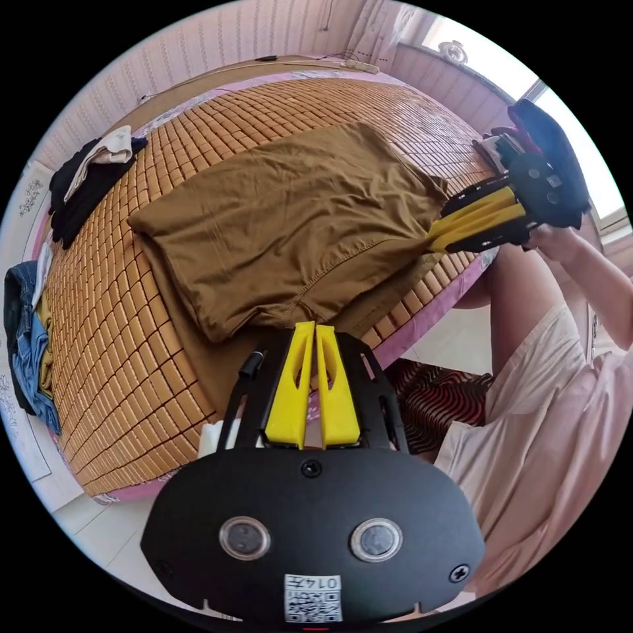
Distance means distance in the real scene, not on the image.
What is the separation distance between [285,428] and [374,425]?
3.4 centimetres

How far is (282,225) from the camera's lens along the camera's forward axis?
0.676ft

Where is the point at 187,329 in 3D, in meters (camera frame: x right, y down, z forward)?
(-0.150, 0.007, 0.180)

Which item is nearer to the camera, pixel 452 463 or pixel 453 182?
pixel 452 463

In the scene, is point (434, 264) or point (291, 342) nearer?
point (291, 342)

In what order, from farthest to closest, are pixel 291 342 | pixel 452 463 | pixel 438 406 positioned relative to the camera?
pixel 438 406 → pixel 452 463 → pixel 291 342

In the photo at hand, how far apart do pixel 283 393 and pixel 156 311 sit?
0.217 metres

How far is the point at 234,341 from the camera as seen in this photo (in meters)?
0.187

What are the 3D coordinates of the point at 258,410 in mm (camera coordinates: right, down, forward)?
(-24, 35, 66)

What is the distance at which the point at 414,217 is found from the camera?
23.2 cm

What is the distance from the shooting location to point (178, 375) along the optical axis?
17.3 cm

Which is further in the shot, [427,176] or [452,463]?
[427,176]

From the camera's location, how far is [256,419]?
63 millimetres

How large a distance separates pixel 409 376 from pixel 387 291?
0.350 metres

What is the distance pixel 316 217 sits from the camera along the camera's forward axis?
21.3 cm

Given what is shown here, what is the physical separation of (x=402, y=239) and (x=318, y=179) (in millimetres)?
148

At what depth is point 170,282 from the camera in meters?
0.181

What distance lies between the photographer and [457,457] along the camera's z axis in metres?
0.163

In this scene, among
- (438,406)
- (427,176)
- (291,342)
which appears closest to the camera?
(291,342)

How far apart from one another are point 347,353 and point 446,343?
1291 millimetres

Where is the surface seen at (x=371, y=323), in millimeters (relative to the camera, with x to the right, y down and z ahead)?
(59, 0, 205)

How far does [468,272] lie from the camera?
0.251m
